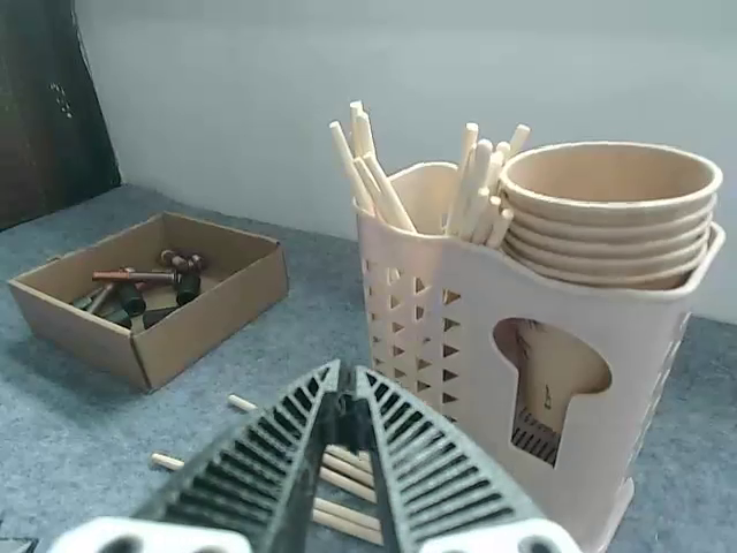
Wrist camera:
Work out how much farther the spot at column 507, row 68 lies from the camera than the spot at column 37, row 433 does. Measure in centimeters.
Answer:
7.3
